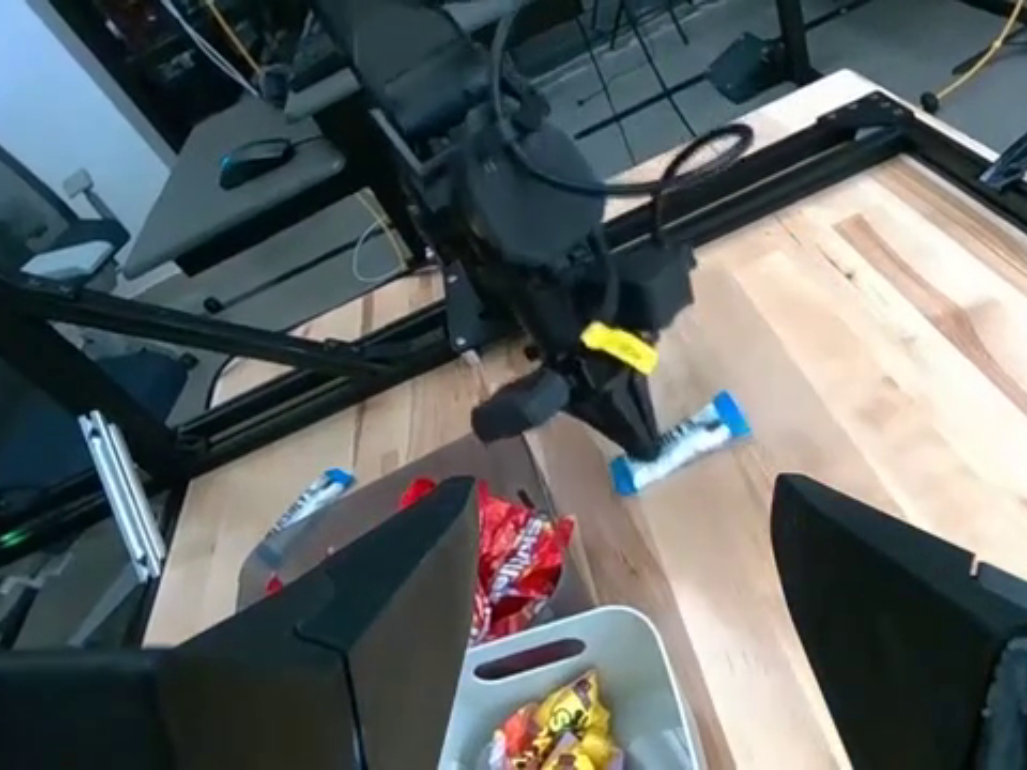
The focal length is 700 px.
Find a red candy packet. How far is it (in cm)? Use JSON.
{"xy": [525, 542], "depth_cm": 39.0}
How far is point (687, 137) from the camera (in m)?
2.52
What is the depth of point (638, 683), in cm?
33.3
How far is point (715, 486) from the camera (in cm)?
43.6
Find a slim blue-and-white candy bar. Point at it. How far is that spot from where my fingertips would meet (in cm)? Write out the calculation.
Where the fingertips would meet: pixel (637, 502), depth ≈ 10.9 cm
Slim blue-and-white candy bar: pixel (715, 426), depth ≈ 45.1 cm
Ahead = object depth − fingertip depth = 45.1 − 10.9 = 34.2 cm
Right of the fingertips ≈ 8.4 cm
Down from the fingertips ≈ 0.9 cm
Total distance = √(ahead² + right² + down²) = √(34.2² + 8.4² + 0.9²) = 35.2 cm
